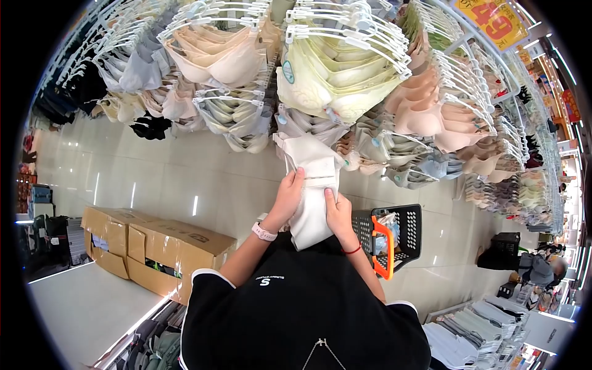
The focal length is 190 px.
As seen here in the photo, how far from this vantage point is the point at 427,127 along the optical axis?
19.50 inches

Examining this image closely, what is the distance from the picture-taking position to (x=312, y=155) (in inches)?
17.58

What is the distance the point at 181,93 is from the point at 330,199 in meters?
0.799

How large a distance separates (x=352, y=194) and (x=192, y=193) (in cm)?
133.3

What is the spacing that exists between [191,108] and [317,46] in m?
0.699

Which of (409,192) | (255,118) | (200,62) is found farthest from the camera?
(409,192)

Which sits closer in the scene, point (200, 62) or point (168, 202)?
point (200, 62)

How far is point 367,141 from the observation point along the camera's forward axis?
803 mm

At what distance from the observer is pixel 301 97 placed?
1.264 ft

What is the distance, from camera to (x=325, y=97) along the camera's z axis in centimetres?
38.0

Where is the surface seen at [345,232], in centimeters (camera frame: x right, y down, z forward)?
(8.2, 7.5, 40.3)

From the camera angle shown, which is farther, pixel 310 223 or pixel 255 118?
pixel 255 118

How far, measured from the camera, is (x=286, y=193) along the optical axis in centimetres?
38.9

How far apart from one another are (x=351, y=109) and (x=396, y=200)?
4.948ft

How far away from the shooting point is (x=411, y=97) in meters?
0.468

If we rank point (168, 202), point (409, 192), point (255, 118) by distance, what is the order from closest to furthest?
point (255, 118) < point (168, 202) < point (409, 192)

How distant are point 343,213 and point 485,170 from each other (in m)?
0.730

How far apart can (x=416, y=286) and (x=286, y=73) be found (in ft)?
7.237

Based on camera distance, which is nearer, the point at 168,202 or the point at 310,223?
the point at 310,223

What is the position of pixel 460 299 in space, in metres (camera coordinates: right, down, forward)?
(2.164, 1.446, 1.758)

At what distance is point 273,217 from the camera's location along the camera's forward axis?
384 mm

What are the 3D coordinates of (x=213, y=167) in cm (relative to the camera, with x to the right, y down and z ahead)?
(-75.3, -23.9, 137.2)

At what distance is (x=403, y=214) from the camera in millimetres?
1276
